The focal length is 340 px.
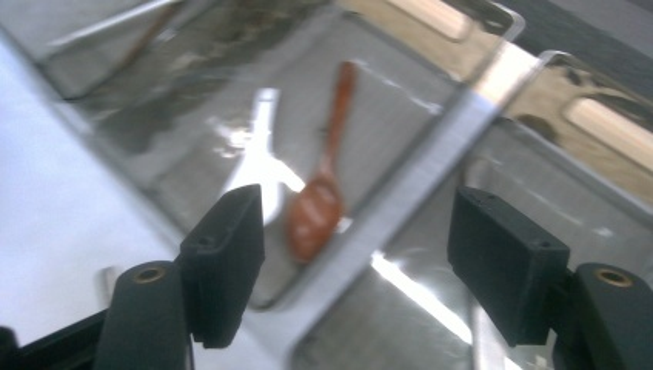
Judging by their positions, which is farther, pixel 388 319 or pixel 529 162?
pixel 529 162

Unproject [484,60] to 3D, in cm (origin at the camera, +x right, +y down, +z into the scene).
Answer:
(13.3, -10.4, 27.9)

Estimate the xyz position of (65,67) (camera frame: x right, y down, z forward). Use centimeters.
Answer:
(-24.5, -11.1, 31.3)

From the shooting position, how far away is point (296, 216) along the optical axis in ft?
0.784

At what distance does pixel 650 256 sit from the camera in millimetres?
247

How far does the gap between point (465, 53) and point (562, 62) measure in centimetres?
7.7

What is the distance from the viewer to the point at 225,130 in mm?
288

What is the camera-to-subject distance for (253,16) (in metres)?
0.333

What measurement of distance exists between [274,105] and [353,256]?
148 mm

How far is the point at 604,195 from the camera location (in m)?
0.266

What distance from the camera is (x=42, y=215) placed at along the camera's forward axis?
26.2cm

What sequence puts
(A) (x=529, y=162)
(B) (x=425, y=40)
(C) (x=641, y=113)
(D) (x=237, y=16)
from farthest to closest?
(D) (x=237, y=16)
(B) (x=425, y=40)
(A) (x=529, y=162)
(C) (x=641, y=113)

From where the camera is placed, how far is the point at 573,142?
267 mm

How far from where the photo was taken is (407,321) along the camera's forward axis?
9.08 inches

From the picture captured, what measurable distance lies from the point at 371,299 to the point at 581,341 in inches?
7.24

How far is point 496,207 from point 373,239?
6.75 inches

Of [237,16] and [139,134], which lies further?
[237,16]

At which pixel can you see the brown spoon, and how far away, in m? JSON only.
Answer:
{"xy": [319, 202], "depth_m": 0.241}
